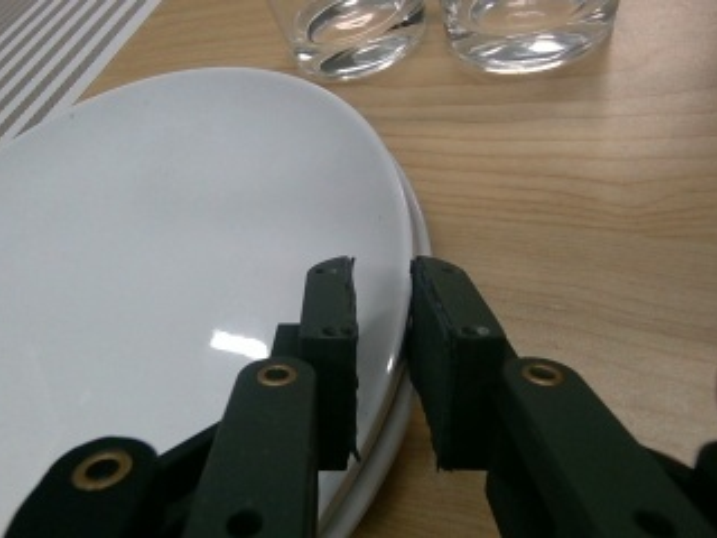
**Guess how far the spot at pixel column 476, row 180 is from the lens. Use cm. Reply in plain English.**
The depth of the spot at pixel column 476, row 180 is 16.2 centimetres.

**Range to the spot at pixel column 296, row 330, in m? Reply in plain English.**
The distance from the camera to the spot at pixel column 296, row 330 is 0.081 metres.

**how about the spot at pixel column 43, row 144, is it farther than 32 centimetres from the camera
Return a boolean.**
false

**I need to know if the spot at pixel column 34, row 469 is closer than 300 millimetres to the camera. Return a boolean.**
true

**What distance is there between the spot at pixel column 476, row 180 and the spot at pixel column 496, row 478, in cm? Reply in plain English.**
Taking depth into account, the spot at pixel column 476, row 180 and the spot at pixel column 496, row 478 are 10.8 centimetres apart.

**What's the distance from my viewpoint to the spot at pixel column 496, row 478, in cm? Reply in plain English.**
The spot at pixel column 496, row 478 is at a depth of 7.4 centimetres.

